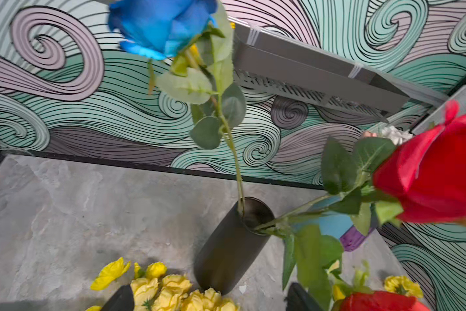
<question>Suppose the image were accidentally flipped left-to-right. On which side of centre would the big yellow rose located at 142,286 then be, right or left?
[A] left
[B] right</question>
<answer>[B] right</answer>
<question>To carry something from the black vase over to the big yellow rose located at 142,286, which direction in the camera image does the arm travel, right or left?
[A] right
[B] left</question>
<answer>[B] left</answer>
